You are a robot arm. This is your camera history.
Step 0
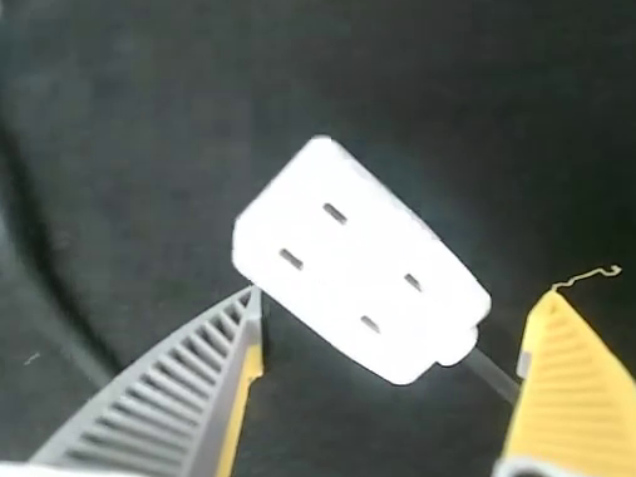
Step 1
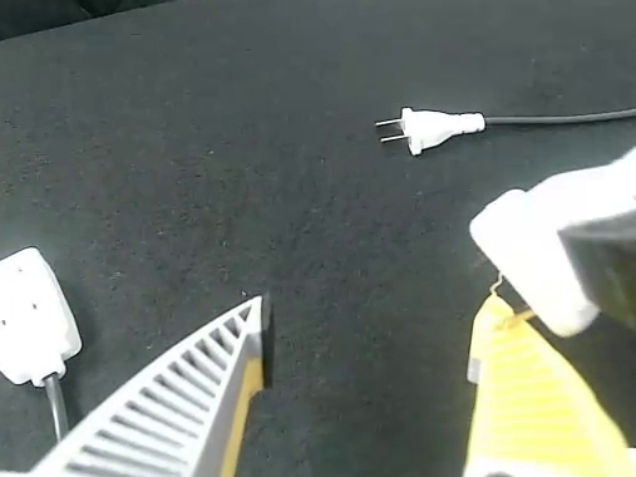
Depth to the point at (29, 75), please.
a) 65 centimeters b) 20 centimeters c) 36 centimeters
c
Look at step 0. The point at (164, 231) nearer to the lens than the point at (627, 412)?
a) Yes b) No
b
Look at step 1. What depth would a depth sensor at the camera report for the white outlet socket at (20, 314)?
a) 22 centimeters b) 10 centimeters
a
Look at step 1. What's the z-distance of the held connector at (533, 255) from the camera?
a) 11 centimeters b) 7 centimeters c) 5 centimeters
a
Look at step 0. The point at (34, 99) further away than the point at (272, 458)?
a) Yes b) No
b
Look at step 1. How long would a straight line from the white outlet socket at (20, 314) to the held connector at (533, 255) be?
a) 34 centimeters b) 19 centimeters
b
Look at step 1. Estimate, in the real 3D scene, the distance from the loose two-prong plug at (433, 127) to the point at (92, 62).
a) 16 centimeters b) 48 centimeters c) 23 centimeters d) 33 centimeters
c
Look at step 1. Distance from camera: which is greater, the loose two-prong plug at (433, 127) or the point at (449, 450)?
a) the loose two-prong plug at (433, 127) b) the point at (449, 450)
a
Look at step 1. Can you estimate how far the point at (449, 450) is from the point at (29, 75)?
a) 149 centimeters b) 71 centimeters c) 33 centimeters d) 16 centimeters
c
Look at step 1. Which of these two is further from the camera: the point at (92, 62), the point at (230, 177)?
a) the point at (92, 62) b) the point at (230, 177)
a
